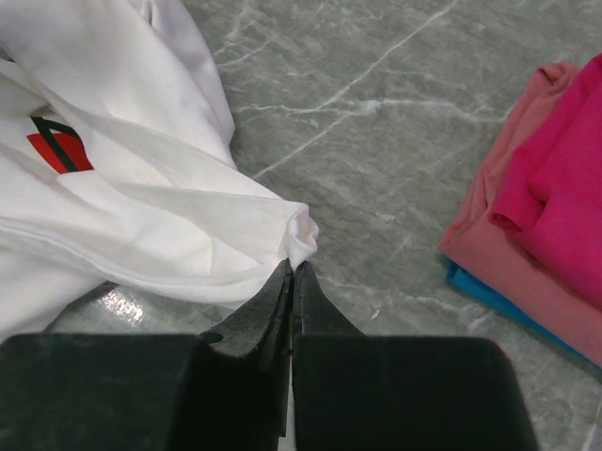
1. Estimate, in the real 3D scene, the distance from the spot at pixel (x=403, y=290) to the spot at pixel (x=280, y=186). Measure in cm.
14.0 centimetres.
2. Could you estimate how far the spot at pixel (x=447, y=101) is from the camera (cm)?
34.8 centimetres.
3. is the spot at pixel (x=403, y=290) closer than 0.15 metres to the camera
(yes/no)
No.
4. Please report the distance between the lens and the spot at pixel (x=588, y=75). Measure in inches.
11.5 inches.
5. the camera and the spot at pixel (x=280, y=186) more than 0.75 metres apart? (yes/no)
No.
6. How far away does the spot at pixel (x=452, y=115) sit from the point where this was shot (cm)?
34.7 centimetres.
